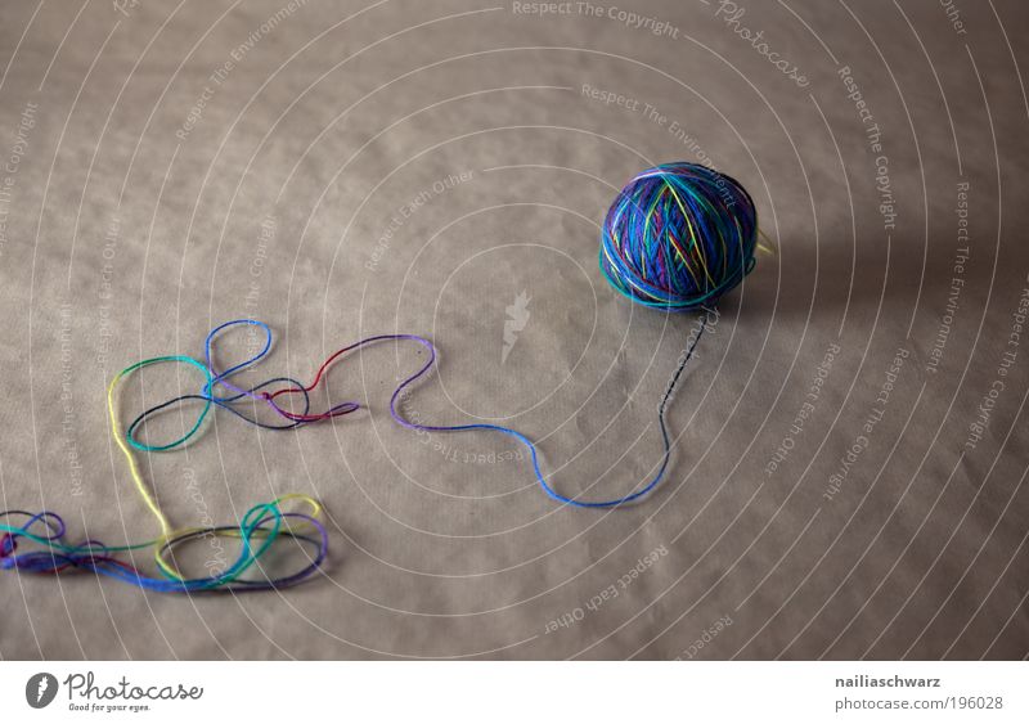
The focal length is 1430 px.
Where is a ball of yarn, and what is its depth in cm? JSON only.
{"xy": [679, 237], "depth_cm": 62.2}
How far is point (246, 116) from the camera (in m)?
0.775
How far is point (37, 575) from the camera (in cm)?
55.4
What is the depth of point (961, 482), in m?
0.599
